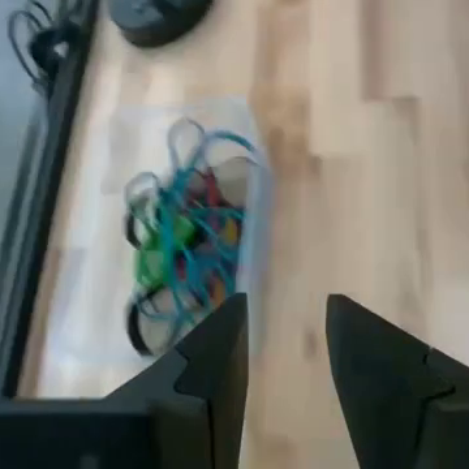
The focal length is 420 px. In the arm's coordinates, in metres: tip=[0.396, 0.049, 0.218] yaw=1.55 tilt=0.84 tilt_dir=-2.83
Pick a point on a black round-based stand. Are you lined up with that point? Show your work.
Black round-based stand: pixel (151, 21)
Going straight down, the gripper lands at: (372, 387)
Offset right in the picture ≈ -0.176 m
Offset up in the picture ≈ 0.368 m
Picture right, in the arm's axes = (cos(yaw), sin(yaw)) = (cos(1.55), sin(1.55)) = (0.021, 1.000)
Picture up, in the arm's axes = (-sin(yaw), cos(yaw)) = (-1.000, 0.021)
Move = offset right · picture right + offset up · picture up = -0.176 · (0.021, 1.000) + 0.368 · (-1.000, 0.021) = (-0.372, -0.168) m
Goal = tip + move = (0.396, 0.049) + (-0.372, -0.168) = (0.024, -0.119) m
Distance to move = √((-0.372)² + (-0.168)²) = 0.408 m
Lined up (within 0.02 m)? 0.408 ≥ 0.02, so no
